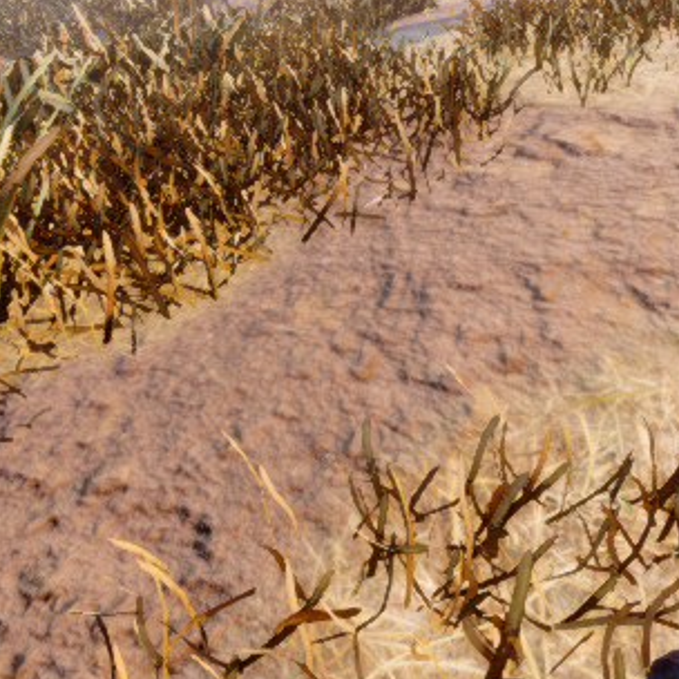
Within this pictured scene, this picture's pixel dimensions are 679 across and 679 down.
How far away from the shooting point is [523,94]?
481 cm

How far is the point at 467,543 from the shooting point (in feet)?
6.44

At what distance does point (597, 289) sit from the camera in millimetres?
2747

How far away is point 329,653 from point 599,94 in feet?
13.2

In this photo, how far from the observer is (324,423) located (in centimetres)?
250

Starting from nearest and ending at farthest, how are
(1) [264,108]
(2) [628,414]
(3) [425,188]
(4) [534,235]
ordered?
(2) [628,414], (4) [534,235], (3) [425,188], (1) [264,108]

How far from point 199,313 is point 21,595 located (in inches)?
53.3

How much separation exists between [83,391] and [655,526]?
2116 mm

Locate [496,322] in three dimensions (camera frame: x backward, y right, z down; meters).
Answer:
(-2.69, 0.59, -0.08)

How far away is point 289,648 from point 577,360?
133 cm

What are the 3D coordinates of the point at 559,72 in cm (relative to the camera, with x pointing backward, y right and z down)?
(-461, 148, -180)

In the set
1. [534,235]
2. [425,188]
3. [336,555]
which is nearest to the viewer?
[336,555]

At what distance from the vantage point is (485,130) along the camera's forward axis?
14.6ft

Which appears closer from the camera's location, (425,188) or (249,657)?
(249,657)

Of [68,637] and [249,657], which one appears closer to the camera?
[249,657]

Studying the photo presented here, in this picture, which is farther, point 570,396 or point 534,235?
point 534,235

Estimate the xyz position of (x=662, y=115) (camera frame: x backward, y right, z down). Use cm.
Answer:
(-424, 198, -139)

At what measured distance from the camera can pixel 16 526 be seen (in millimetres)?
2449

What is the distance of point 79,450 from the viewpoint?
2637mm

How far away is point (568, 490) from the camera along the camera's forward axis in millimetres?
2223

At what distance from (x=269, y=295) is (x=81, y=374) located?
0.85 metres

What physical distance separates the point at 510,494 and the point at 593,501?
466 mm

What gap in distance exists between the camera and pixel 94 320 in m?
3.42
